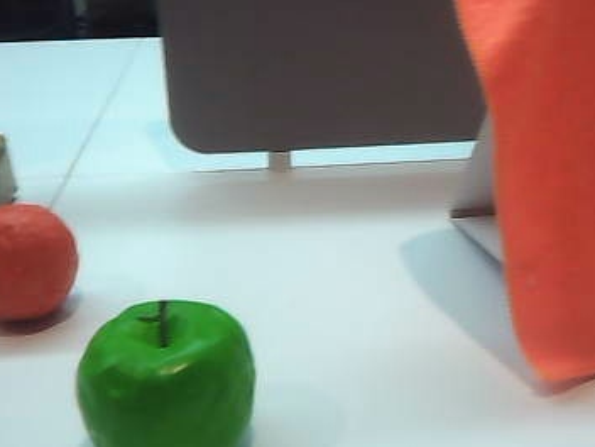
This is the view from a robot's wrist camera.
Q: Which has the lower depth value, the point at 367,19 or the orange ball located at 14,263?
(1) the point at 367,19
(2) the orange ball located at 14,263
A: 2
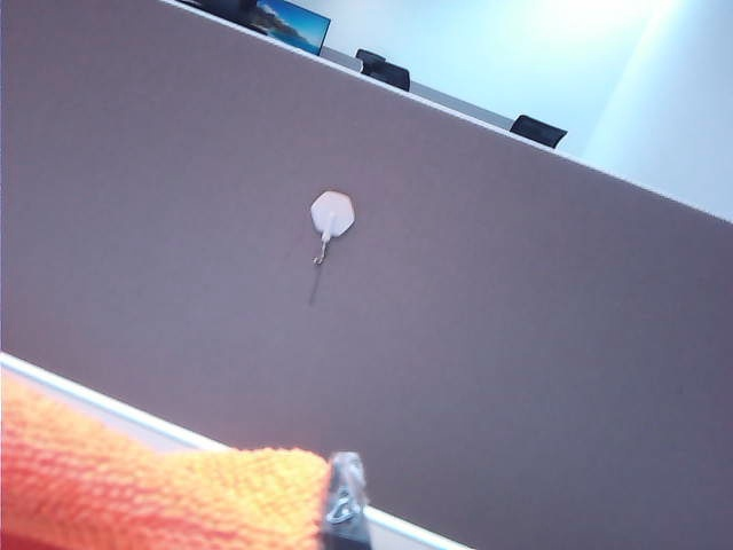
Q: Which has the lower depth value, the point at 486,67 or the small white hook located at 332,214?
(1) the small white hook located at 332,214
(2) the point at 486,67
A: 1
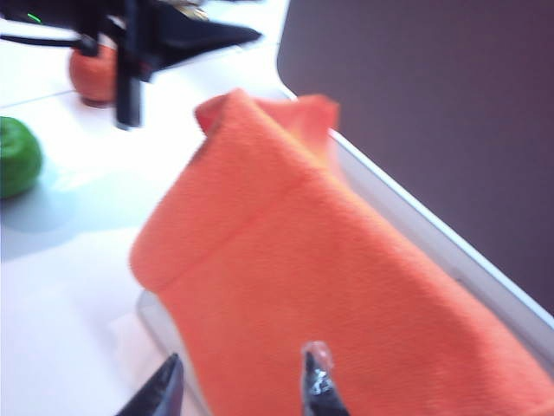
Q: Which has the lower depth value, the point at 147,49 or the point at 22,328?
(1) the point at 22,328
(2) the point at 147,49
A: 2
